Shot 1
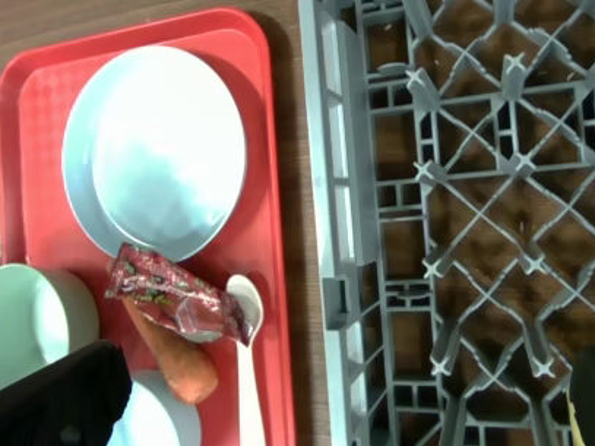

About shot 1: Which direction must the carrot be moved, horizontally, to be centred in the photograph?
Right.

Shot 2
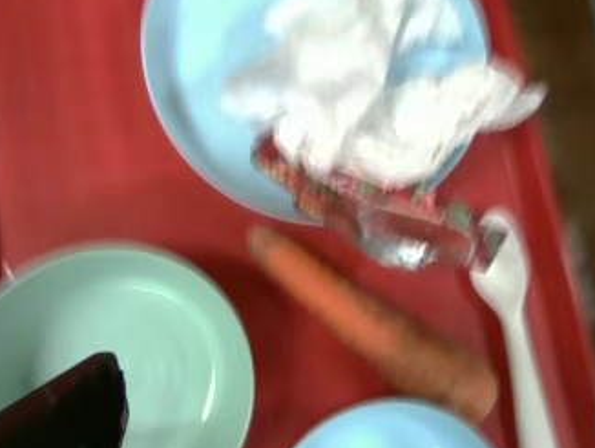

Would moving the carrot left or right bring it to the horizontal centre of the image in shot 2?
Left.

